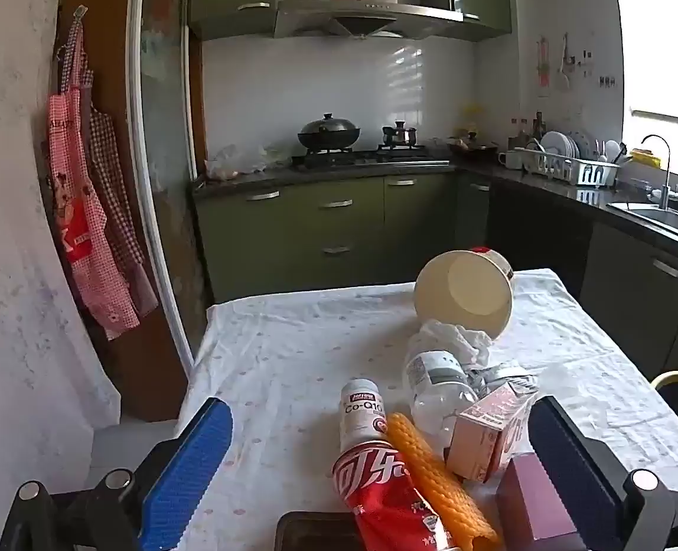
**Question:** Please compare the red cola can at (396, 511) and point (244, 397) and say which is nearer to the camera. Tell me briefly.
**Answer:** The red cola can at (396, 511) is closer to the camera.

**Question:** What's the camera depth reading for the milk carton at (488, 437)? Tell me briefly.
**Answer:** 229 millimetres from the camera.

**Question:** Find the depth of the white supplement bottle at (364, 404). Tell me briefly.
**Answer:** 318 millimetres, roughly.

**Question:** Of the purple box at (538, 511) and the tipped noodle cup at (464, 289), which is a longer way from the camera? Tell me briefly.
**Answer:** Farther: the tipped noodle cup

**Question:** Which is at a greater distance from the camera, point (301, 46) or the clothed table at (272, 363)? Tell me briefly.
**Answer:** Point (301, 46) sits farther back.

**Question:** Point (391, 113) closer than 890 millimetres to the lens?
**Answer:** no

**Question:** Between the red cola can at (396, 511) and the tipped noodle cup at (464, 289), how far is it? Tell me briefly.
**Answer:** Estimated: 299 millimetres.

